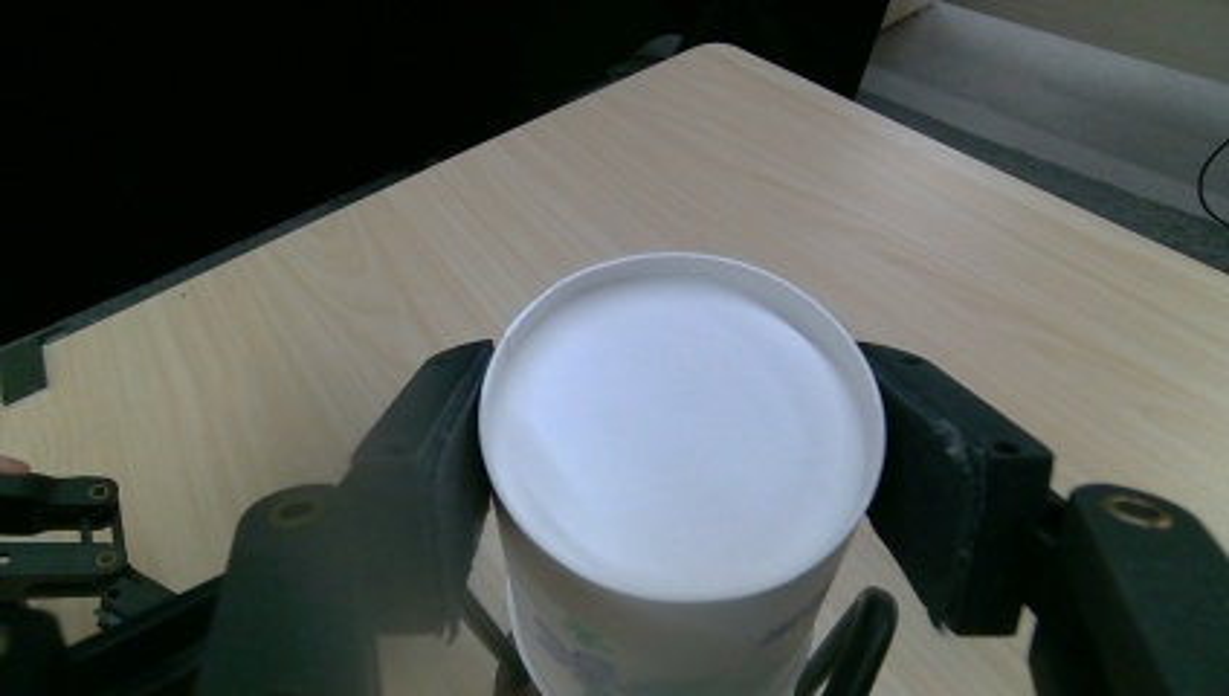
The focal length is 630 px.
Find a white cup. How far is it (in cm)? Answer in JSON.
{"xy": [679, 413], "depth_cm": 8.2}
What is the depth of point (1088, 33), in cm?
129.2
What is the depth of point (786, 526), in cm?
7.3
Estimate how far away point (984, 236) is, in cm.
35.2
